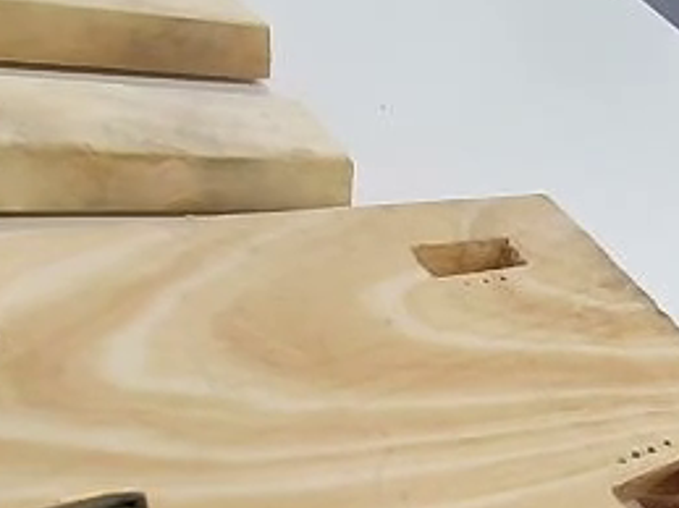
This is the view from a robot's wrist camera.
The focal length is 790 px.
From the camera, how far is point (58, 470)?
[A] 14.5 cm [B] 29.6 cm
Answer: A
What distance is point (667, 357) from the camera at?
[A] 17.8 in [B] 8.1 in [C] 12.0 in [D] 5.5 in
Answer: B
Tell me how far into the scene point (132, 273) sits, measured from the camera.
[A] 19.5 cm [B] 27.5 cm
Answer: A
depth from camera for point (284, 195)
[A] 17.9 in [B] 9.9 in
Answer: B
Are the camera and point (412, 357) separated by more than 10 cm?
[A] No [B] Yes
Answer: B
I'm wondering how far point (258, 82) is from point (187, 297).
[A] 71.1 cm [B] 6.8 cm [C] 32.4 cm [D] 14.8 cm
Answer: D
